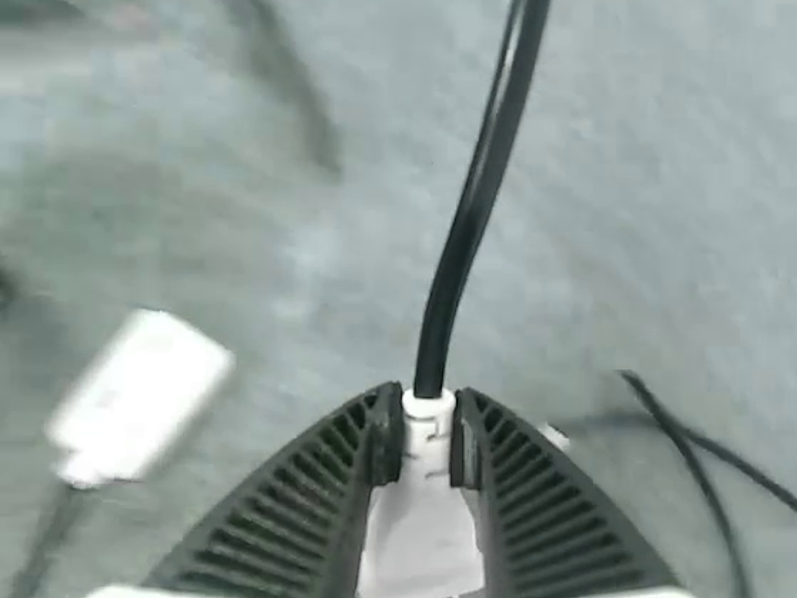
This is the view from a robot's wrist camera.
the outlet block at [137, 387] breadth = 3.9 cm
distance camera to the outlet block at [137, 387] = 22.3 cm
